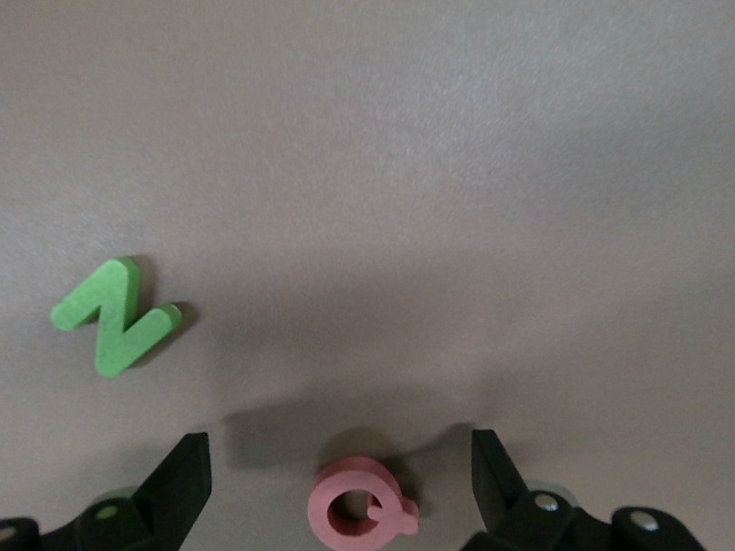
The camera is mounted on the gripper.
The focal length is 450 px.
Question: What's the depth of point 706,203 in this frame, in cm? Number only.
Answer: 14.1

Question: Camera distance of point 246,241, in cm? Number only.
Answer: 14.4

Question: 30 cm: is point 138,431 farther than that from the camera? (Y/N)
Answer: N

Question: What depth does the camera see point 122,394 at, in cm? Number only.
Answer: 15.1

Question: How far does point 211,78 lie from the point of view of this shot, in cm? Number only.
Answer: 13.7

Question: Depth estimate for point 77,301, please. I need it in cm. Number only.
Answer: 13.8

